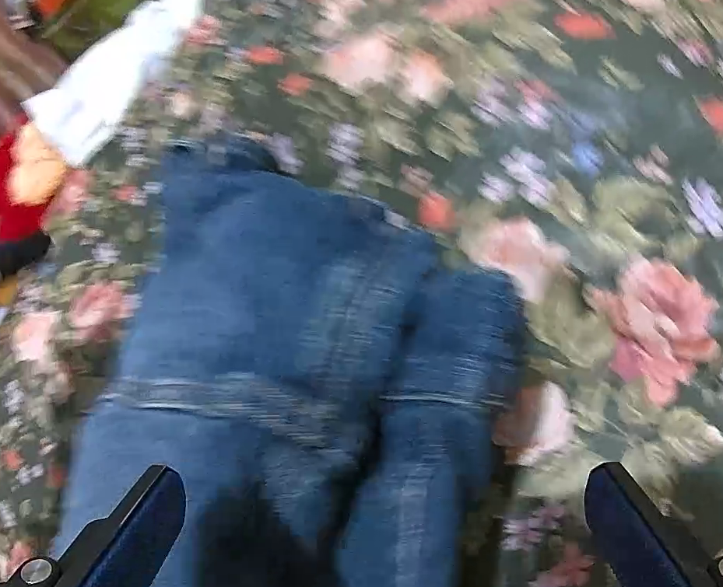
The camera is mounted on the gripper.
**Question:** How far off is the spot at pixel (413,159) from whoever took this picture (centimeters)? Leave out the unit.
**Answer:** 24.8

**Question:** is the spot at pixel (256,466) closer than 9 cm to the camera
(Y/N)
**Answer:** N.

**Question:** Order the spot at pixel (593,163) and the jeans at pixel (286,361) by distance to the camera: which is closest?
**Answer:** jeans at pixel (286,361)

**Question:** The spot at pixel (231,135) to the jeans at pixel (286,361), how far (centimeters)? Leave out the unit.
**Answer:** 26.5

**Question:** The spot at pixel (432,518) nearer to the lens than the spot at pixel (526,393)? (Y/N)
**Answer:** Y.

